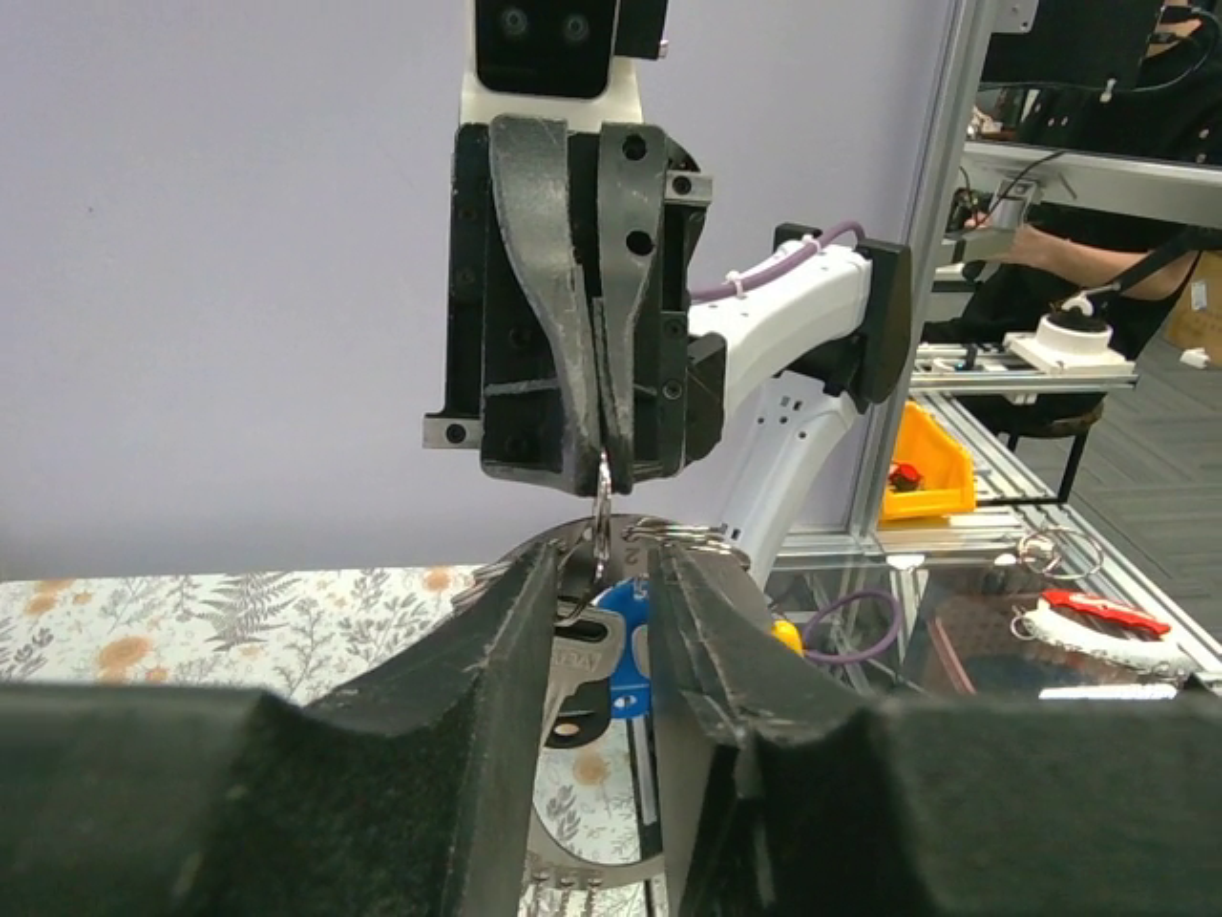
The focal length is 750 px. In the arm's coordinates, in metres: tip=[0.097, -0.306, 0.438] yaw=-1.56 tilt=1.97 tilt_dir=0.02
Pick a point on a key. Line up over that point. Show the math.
Key: at (587, 650)
Going straight down, the gripper lands at: (596, 561)
Offset right in the picture ≈ -0.002 m
Offset up in the picture ≈ 0.002 m
Picture right, in the arm's axes = (cos(yaw), sin(yaw)) = (cos(-1.56), sin(-1.56)) = (0.011, -1.000)
Picture up, in the arm's axes = (-sin(yaw), cos(yaw)) = (1.000, 0.011)
Move = offset right · picture right + offset up · picture up = -0.002 · (0.011, -1.000) + 0.002 · (1.000, 0.011) = (0.002, 0.002) m
New position = tip + move = (0.097, -0.306) + (0.002, 0.002) = (0.099, -0.304) m
Distance to move = √(0.002² + 0.002²) = 0.003 m
Lined up before the move (within 0.02 m)? 0.003 < 0.02, so yes
